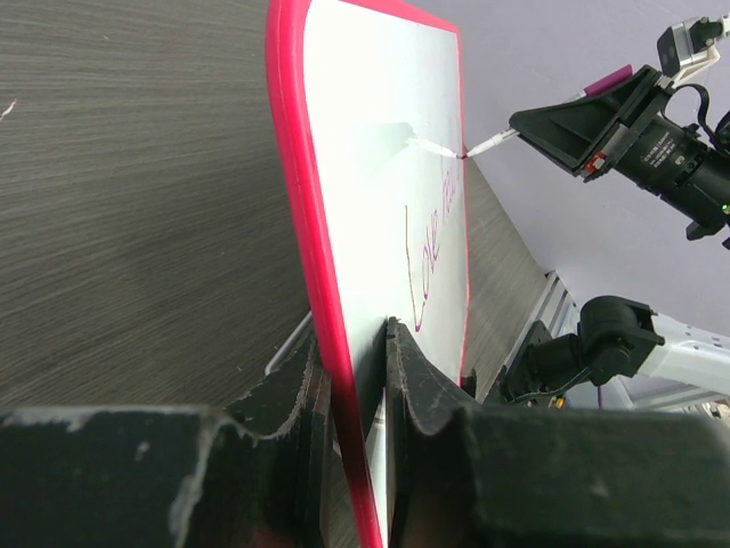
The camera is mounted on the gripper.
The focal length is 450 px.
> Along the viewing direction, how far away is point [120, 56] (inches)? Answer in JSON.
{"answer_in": 12.8}
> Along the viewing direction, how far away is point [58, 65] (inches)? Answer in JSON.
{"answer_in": 11.3}
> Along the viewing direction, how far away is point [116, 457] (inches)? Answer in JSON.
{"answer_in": 1.2}
